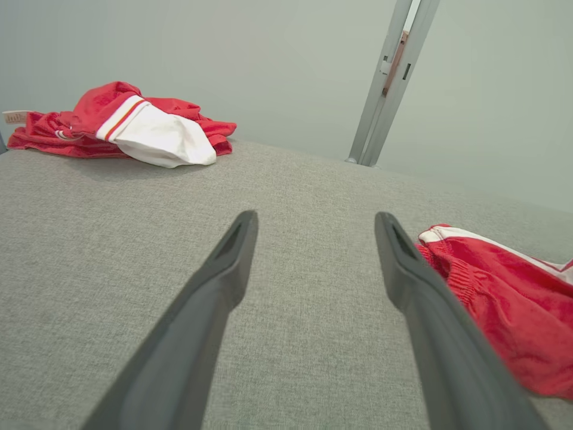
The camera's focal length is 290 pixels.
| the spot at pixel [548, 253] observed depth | 13 inches |
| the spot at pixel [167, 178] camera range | 13 inches |
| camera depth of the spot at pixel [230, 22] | 24 inches |
